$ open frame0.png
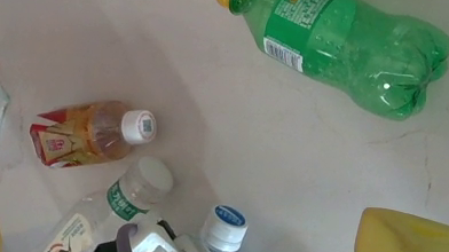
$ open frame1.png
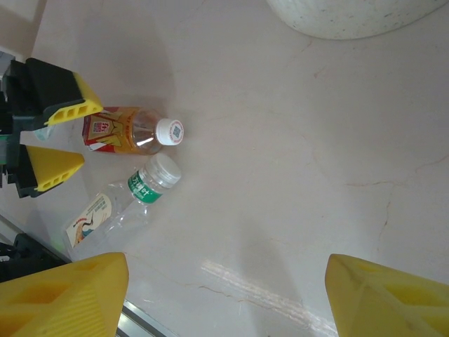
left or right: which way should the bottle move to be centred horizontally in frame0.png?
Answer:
Left
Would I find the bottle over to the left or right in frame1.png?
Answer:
Left
